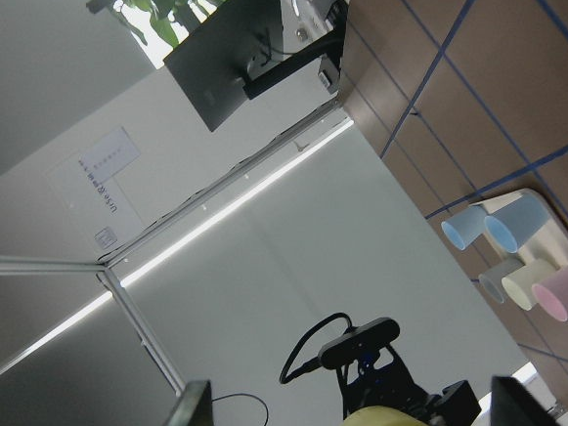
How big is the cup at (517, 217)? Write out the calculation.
Physical size ≈ 10.2 cm
Edges: (495, 240), (537, 198)
Size in the image = √((537 − 495)² + (240 − 198)²) = 59 px
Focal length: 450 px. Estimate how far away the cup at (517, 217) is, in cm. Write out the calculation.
Distance from the camera = focal length × physical size ÷ size in the image = 450 × 10.2 ÷ 59 = 77.8 cm
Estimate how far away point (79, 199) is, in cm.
251.6
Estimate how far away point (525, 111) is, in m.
0.658
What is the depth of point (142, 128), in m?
2.566
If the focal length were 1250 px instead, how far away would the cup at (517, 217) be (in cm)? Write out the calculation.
Distance from the camera = focal length × physical size ÷ size in the image = 1250 × 10.2 ÷ 59 = 216.1 cm
